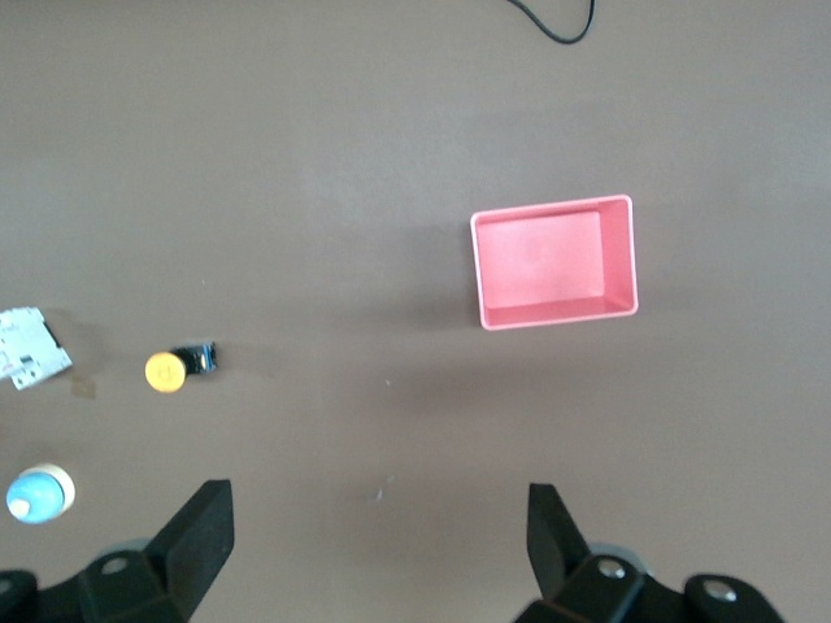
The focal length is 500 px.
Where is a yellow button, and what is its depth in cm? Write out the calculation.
Position in the image: (165, 373)
Opposite edges: (146, 373), (185, 373)
Apparent span = 185 - 146 = 39 px
Actual span: about 3.9 cm
Distance from the camera = focal length * actual span / apparent span = 500 * 3.9 / 39 = 50.0 cm
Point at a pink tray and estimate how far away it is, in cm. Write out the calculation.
Position in the image: (555, 262)
Opposite edges: (477, 271), (633, 254)
Apparent span = sqrt((633 - 477)^2 + (271 - 254)^2) = 157 px
Actual span: about 15.2 cm
Distance from the camera = focal length * actual span / apparent span = 500 * 15.2 / 157 = 48.4 cm
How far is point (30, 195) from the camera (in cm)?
54.6
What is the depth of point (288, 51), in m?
0.511
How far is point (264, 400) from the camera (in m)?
0.565
